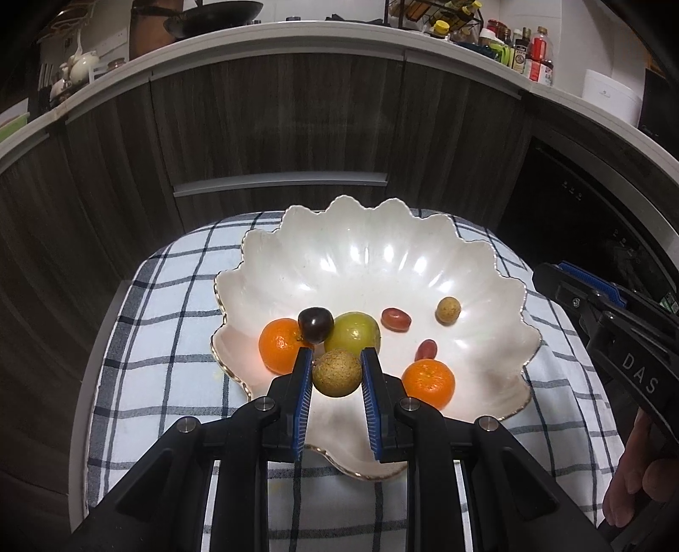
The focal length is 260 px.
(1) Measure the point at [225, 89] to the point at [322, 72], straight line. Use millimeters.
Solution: About 216 millimeters.
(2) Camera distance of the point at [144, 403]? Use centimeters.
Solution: About 17.6 centimeters.
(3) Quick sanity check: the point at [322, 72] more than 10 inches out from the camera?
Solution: Yes.
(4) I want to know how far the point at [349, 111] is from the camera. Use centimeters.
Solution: About 49.5 centimeters.
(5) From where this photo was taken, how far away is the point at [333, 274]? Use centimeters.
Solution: About 29.4 centimeters.
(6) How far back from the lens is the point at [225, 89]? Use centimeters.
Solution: About 41.2 centimeters.
